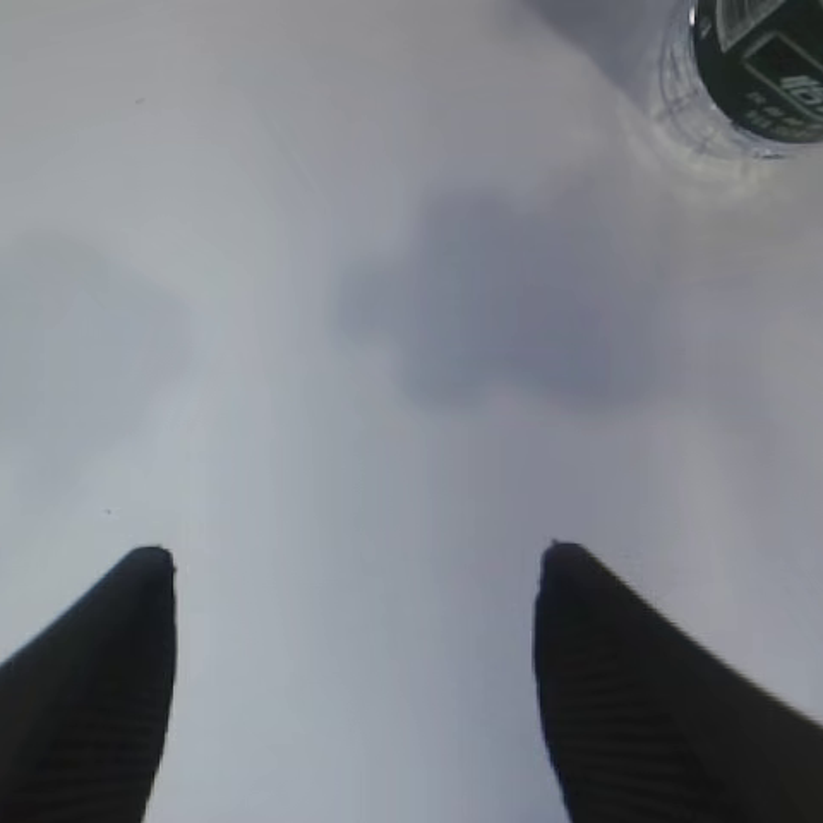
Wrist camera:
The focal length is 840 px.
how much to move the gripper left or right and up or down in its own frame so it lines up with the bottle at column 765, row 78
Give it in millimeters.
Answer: It's 103 mm to the right and 68 mm up in the gripper's frame.
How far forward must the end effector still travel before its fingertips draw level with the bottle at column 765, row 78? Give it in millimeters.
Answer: 126 mm along the approach axis.
